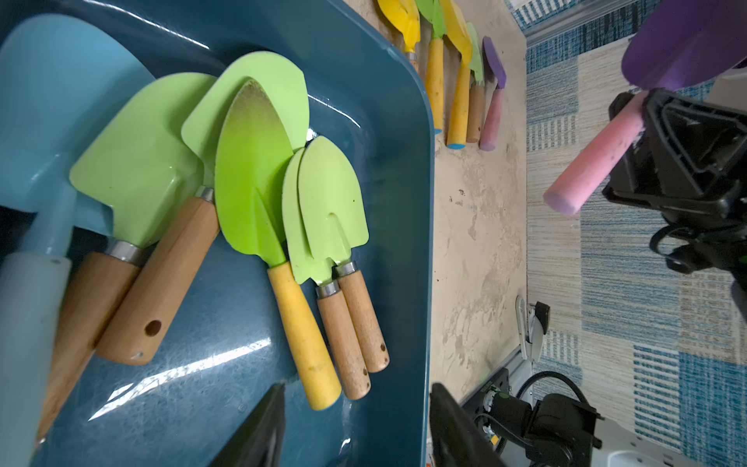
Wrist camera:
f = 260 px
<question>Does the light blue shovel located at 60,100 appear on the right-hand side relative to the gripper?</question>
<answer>No</answer>
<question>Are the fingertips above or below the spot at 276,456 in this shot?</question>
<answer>Above</answer>
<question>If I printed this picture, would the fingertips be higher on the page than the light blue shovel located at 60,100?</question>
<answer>No</answer>
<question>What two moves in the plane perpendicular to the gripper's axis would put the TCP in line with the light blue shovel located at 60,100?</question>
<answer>120 millimetres left and 83 millimetres up</answer>
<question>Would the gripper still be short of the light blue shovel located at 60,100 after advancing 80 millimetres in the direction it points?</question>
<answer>No</answer>
